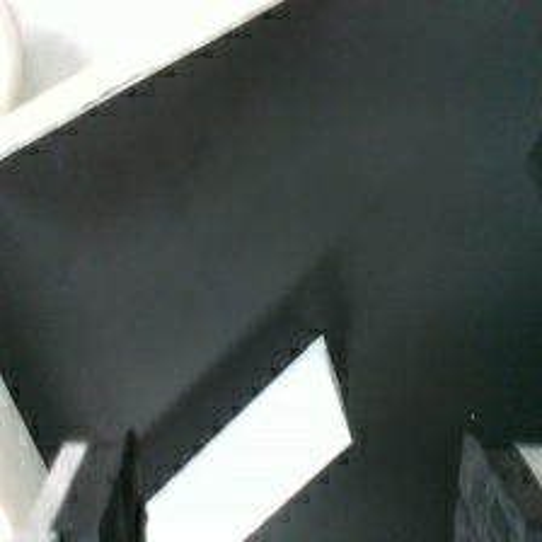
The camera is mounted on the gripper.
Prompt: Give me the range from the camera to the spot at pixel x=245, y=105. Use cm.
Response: about 17.8cm

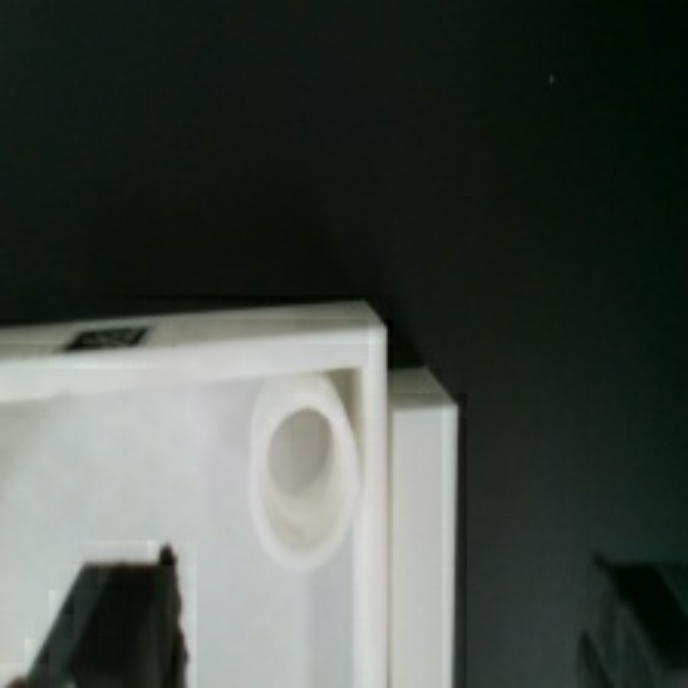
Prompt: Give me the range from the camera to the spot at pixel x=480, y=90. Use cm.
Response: about 17.4cm

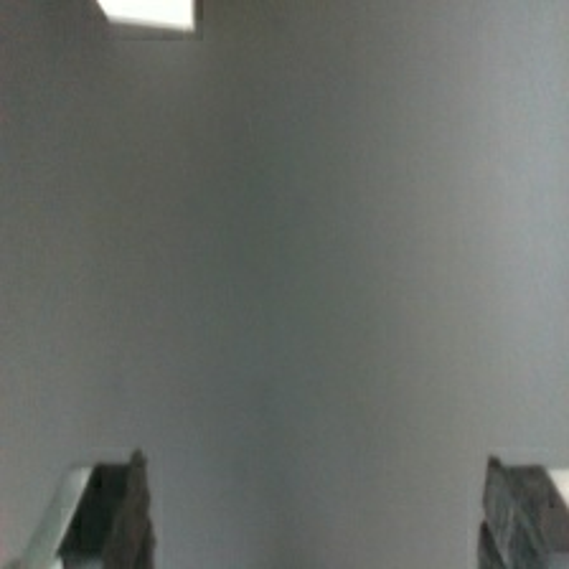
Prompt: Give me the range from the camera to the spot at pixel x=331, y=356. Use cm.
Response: about 15.0cm

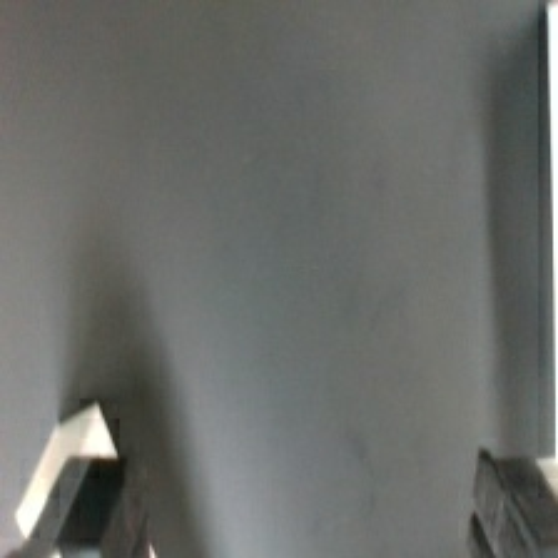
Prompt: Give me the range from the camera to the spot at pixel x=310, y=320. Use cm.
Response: about 16.4cm

